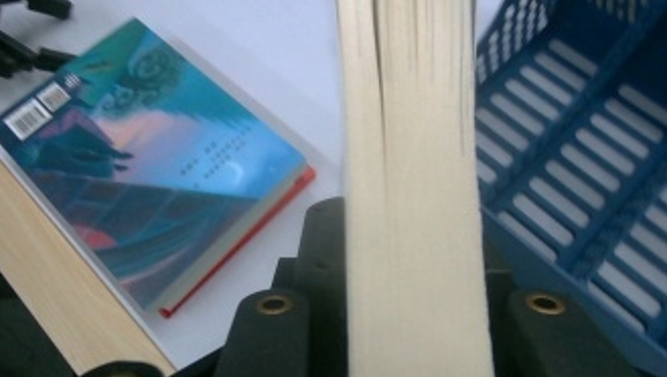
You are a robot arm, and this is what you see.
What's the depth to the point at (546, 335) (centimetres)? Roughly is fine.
6 centimetres.
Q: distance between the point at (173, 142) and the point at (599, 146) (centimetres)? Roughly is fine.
38 centimetres.
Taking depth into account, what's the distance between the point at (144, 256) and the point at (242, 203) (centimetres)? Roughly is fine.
8 centimetres.
